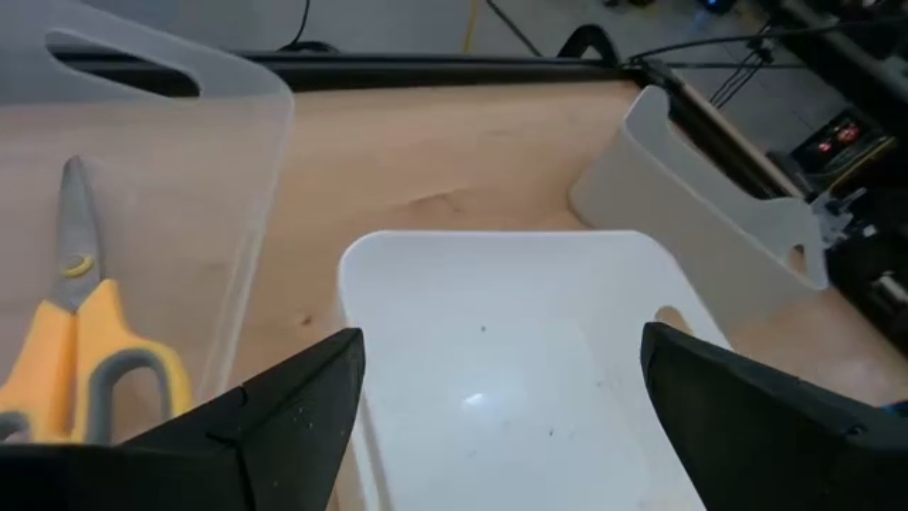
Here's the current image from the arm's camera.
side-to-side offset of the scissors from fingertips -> 5 in to the left
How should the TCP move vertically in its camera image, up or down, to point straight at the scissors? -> down
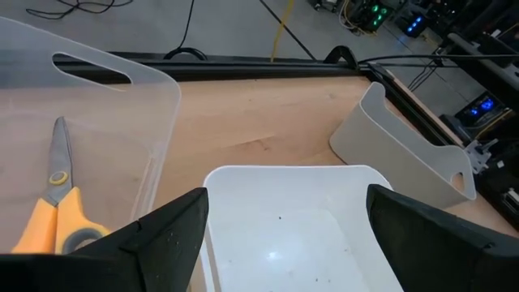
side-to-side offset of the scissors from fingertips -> 5 in to the left
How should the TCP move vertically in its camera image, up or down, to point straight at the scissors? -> down
